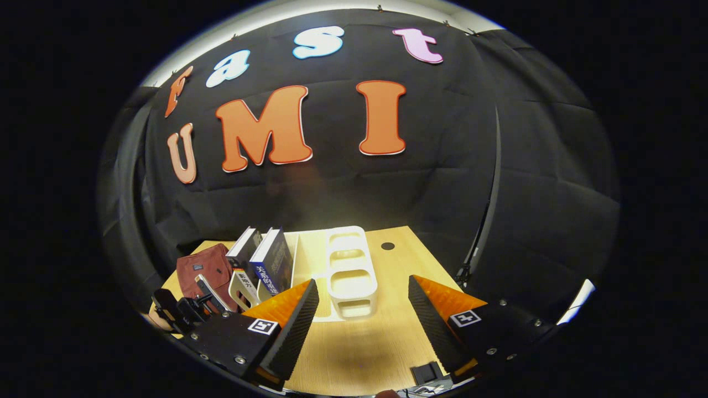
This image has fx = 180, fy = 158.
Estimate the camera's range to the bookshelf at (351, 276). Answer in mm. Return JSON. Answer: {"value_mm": 359}
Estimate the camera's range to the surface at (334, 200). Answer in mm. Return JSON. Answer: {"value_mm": 645}
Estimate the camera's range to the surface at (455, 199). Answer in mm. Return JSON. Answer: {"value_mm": 693}
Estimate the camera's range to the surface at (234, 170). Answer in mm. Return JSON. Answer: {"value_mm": 518}
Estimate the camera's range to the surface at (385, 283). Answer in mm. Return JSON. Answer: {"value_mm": 481}
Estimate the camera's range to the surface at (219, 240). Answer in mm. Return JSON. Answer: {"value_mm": 669}
